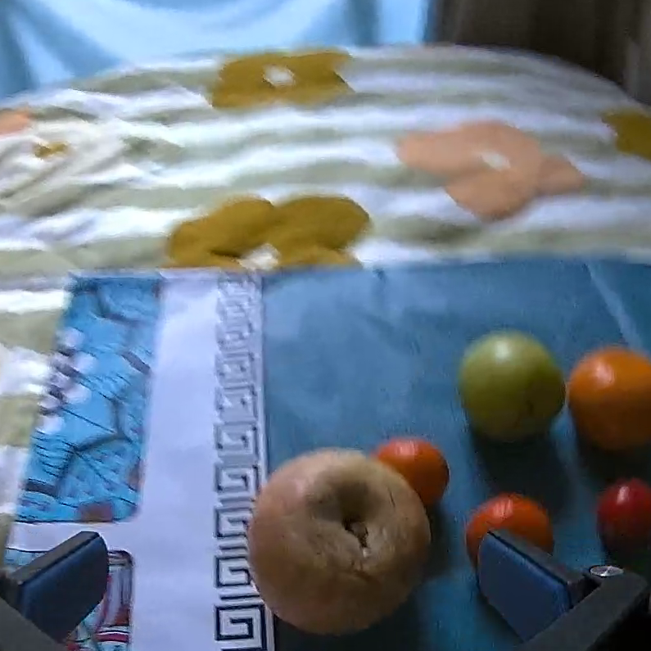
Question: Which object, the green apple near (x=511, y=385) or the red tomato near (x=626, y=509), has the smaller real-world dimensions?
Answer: the red tomato

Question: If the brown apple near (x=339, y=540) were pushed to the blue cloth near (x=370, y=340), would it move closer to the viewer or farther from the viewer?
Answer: farther

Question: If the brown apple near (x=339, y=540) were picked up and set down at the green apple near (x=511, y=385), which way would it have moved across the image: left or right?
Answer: right

